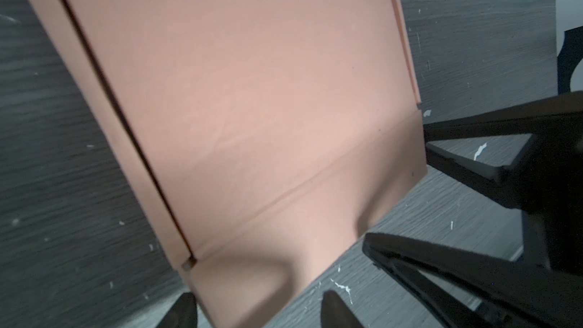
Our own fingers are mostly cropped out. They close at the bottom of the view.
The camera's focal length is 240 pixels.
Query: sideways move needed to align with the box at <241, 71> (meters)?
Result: left 0.004
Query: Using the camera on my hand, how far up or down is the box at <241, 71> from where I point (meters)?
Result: up 0.078
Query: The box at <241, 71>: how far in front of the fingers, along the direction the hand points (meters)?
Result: 0.030
